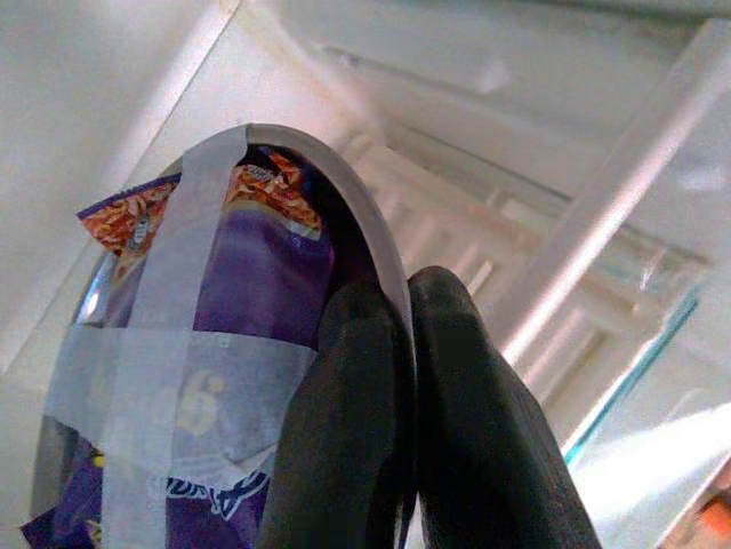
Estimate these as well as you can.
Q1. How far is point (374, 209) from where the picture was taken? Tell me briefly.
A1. Somewhere near 10.4 centimeters.

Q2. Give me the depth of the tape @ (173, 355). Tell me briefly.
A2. Depth: 11.0 centimeters.

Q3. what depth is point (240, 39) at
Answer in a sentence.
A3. It's 25.9 centimeters away.

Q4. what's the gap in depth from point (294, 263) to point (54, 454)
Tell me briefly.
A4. Looks like 5.7 centimeters.

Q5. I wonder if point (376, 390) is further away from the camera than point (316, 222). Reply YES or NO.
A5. NO

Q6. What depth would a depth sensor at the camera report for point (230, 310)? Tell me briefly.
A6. 10.8 centimeters.

